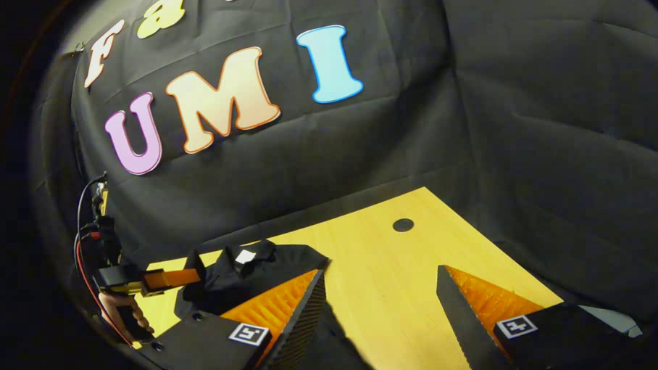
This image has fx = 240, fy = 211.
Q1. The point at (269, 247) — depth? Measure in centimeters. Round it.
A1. It's about 61 cm away.

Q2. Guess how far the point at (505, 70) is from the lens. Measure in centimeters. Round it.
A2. 49 cm from the camera.

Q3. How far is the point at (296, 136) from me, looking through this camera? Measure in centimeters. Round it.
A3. Its depth is about 75 cm.

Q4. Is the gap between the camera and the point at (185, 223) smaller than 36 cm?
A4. No

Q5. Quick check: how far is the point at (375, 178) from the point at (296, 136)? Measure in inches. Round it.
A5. Around 13 in.

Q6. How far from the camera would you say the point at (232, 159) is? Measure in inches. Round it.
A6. I'd estimate 29 in.

